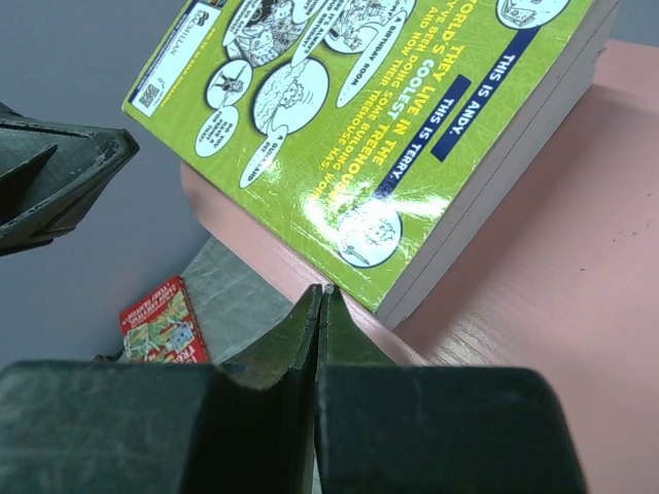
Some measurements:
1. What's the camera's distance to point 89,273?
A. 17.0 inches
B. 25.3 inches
B
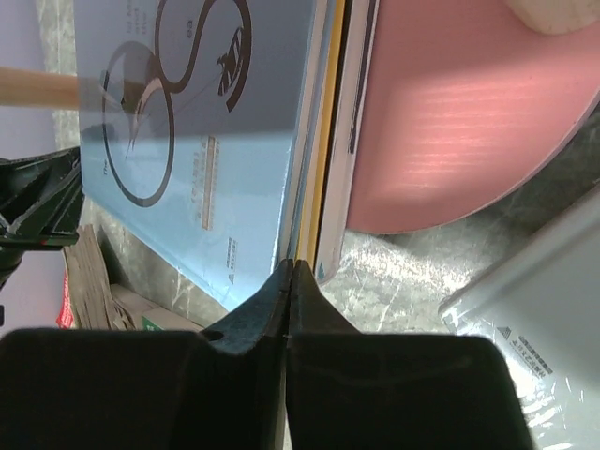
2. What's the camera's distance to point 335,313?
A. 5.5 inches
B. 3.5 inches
B
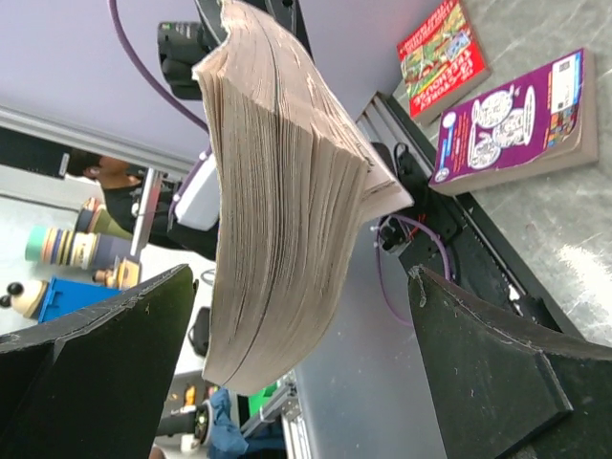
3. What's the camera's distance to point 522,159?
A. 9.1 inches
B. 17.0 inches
B
